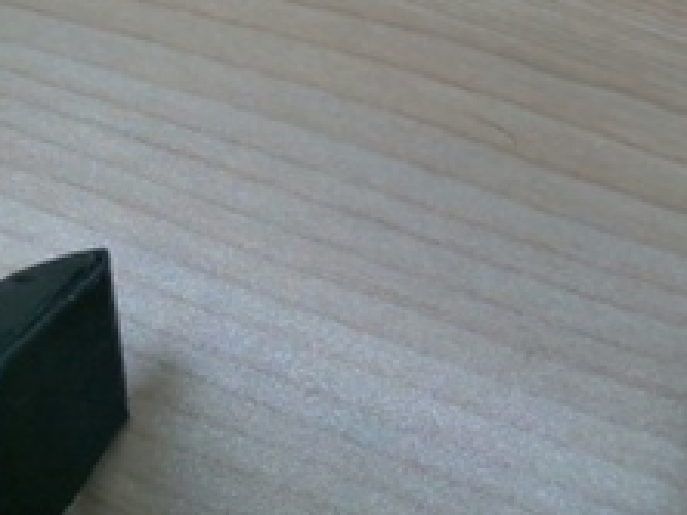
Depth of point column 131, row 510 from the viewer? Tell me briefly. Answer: Approximately 9.5 cm.
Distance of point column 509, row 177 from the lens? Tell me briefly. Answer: Approximately 11.2 cm.
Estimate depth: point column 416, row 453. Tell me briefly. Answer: Close to 9.5 cm.
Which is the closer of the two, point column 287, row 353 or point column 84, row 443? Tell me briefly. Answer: Pretty sure it's point column 84, row 443.
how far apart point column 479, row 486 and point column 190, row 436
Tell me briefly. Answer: approx 3.9 cm
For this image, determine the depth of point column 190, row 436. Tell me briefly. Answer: Looks like 9.8 cm.
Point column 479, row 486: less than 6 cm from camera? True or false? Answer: false
